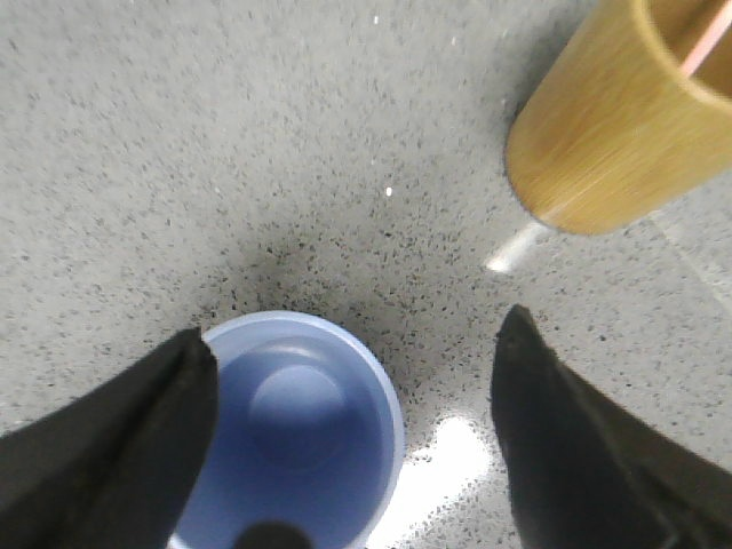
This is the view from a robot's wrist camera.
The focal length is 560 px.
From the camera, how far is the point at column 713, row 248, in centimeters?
Roughly 29.4 cm from the viewpoint.
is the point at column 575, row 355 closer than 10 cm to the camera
No
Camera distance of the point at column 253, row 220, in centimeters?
I'd say 29.0 cm.
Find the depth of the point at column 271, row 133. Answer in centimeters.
Roughly 30.0 cm.
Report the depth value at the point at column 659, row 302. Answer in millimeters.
Somewhere near 287 mm.
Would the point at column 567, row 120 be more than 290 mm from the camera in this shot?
No
